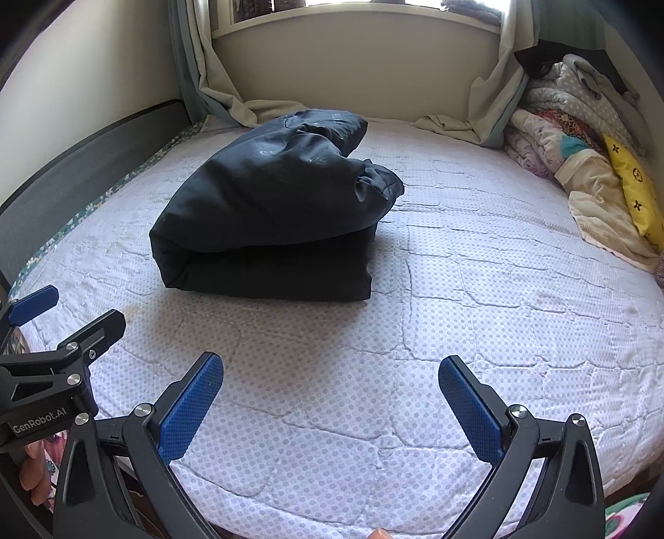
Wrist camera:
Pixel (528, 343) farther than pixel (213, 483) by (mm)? 53 mm
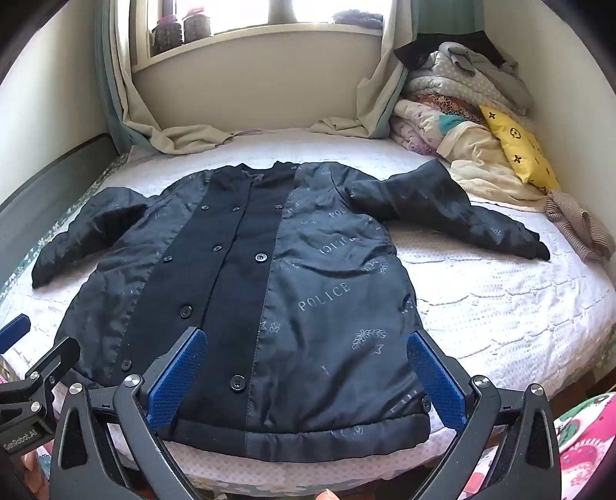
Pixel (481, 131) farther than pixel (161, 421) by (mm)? 447 mm
